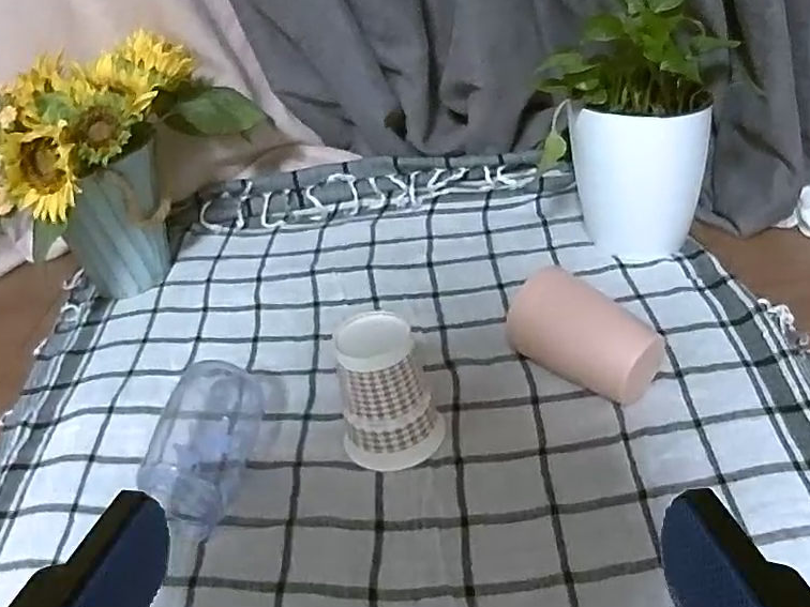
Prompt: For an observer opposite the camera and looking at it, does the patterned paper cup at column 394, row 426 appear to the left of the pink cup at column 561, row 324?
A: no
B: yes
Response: A

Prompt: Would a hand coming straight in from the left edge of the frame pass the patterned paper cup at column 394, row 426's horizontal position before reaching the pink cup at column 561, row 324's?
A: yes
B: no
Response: A

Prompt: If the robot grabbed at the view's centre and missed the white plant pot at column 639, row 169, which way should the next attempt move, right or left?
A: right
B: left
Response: A

